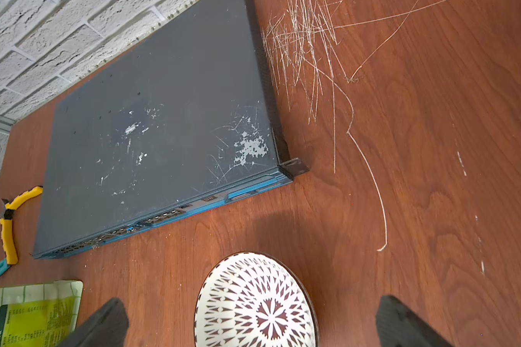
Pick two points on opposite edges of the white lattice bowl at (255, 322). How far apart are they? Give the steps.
Real span ≈ 11.1 cm
Edges: (194, 326), (316, 326)
Apparent span = 316 − 194 = 122 px
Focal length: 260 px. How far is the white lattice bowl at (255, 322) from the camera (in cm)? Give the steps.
Distance from the camera = focal length × real span / apparent span = 260 × 11.1 / 122 = 23.7 cm
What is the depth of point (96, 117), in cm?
46.0
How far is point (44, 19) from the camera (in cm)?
49.8
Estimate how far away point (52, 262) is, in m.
0.475
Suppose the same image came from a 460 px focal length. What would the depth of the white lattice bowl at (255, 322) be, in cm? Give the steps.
Distance from the camera = focal length × real span / apparent span = 460 × 11.1 / 122 = 41.9 cm
